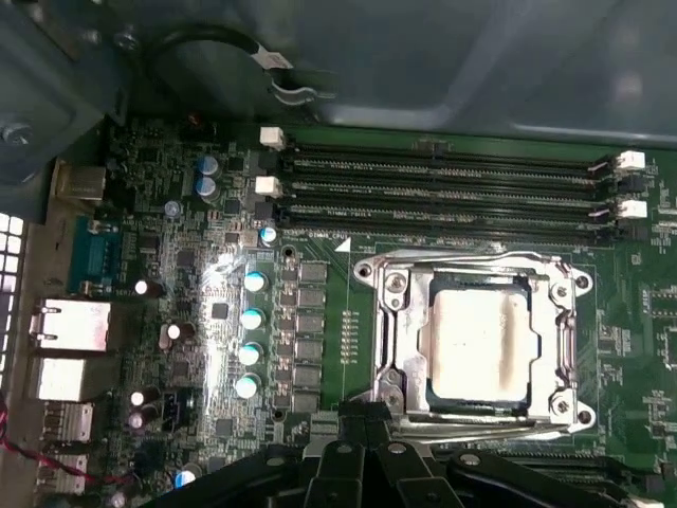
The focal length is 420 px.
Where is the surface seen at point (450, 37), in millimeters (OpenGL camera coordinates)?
(35, 69, -130)

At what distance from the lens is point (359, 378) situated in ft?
0.570

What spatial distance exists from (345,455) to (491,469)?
36 millimetres

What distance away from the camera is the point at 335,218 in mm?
179

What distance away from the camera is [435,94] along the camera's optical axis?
162 mm

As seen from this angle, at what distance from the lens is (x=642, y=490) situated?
15.6 centimetres

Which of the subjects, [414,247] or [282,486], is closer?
[282,486]

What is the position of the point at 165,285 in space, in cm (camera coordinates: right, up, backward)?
(-7.3, -1.1, -17.6)

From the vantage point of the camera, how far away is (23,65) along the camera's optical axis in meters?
0.101

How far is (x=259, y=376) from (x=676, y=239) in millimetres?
194

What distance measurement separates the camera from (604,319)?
181 millimetres

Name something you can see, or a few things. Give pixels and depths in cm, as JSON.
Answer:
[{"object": "cpu", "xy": [474, 345], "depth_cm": 16.9}, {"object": "motherboard", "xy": [211, 318], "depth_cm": 17.5}]

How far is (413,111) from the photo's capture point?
0.580 ft

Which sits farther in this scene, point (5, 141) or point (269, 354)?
point (269, 354)

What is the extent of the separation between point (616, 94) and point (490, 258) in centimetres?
7.6

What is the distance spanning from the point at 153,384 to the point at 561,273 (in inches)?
6.98

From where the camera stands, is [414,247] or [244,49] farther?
[414,247]

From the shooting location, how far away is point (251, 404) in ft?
0.561
